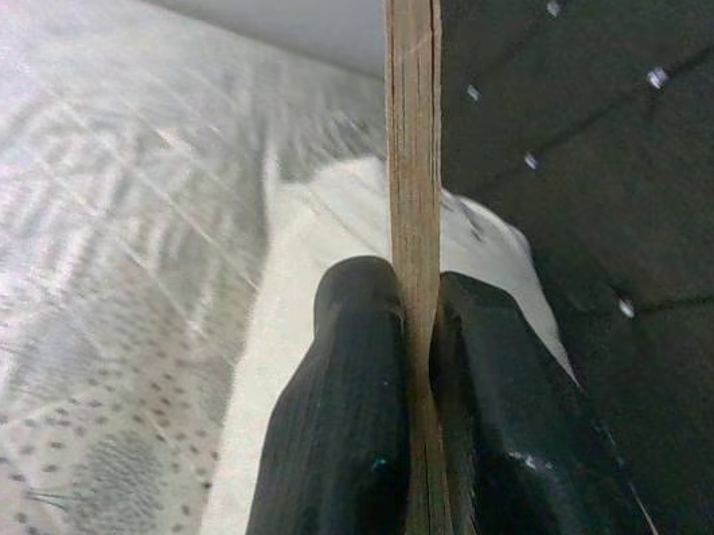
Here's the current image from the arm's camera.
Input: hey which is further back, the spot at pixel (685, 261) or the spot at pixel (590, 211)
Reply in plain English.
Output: The spot at pixel (590, 211), by depth.
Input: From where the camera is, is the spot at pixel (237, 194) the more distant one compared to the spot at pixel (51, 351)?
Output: yes
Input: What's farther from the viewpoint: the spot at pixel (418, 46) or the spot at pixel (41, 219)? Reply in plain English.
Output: That's the spot at pixel (41, 219).
